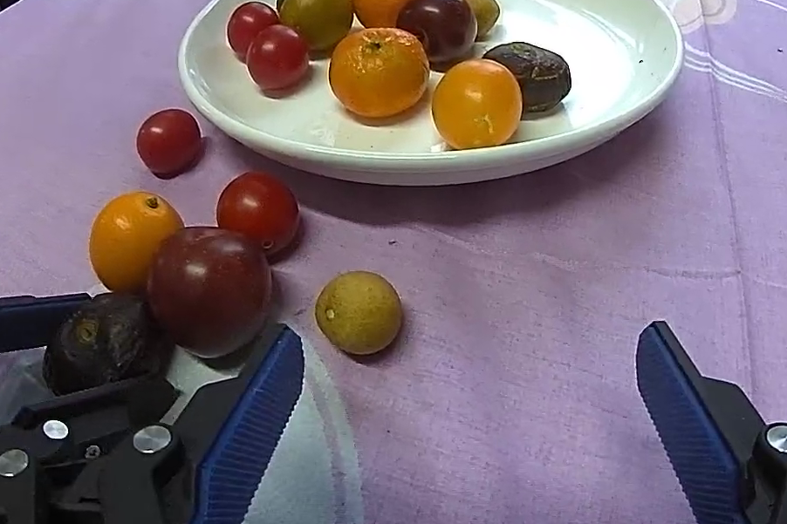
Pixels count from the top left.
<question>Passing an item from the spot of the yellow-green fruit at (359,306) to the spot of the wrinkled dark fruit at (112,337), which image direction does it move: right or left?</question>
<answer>left</answer>
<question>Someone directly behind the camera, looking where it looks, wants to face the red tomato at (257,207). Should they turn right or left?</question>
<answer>left</answer>
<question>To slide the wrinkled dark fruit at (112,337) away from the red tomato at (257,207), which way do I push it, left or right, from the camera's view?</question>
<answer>left</answer>
